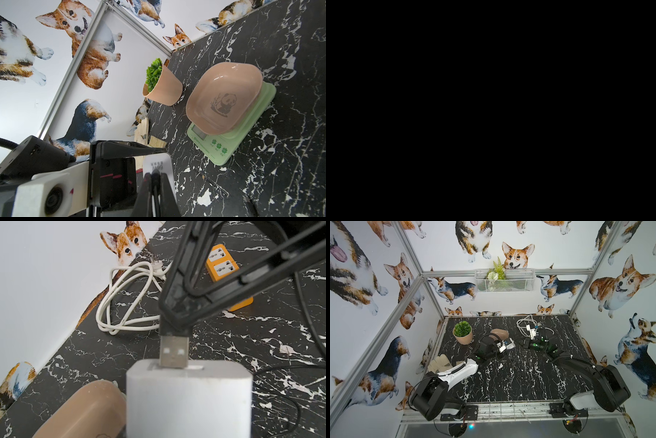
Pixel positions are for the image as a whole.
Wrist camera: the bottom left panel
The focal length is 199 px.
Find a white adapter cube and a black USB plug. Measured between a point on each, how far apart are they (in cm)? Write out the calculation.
White adapter cube: pixel (188, 419), depth ≈ 7.0 cm
Black USB plug: pixel (174, 353), depth ≈ 7.7 cm
Difference in the image plane ≈ 2.1 cm
Depth difference = 7.7 - 7.0 = 0.7 cm
Distance = sqrt(difference in the image plane^2 + depth difference^2) = sqrt(2.1^2 + 0.7^2) = 2.2 cm
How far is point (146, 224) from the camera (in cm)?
65.4
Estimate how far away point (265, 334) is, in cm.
30.8
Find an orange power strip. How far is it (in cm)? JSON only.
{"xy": [221, 263], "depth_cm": 39.3}
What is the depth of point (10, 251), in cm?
38.9
